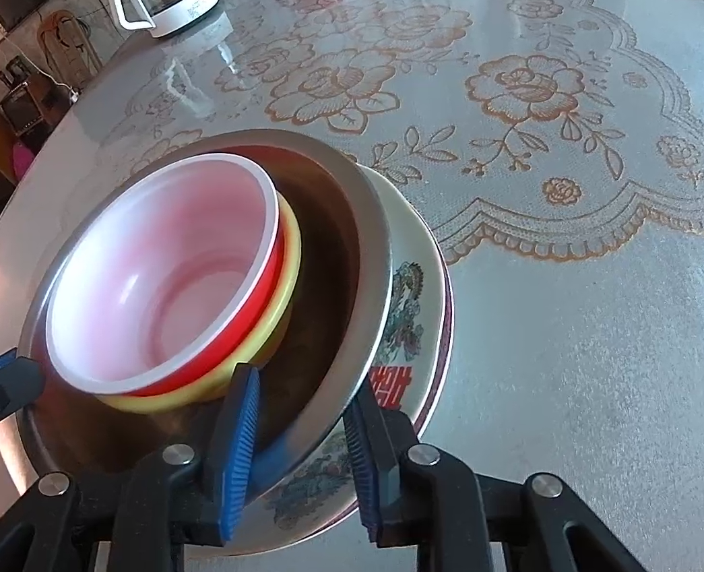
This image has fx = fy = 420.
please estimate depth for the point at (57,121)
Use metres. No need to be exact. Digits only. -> 1.87
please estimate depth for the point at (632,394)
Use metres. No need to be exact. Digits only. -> 0.14
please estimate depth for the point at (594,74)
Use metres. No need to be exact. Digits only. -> 0.24
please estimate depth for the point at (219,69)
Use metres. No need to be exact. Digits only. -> 0.40
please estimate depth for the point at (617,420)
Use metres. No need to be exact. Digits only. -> 0.14
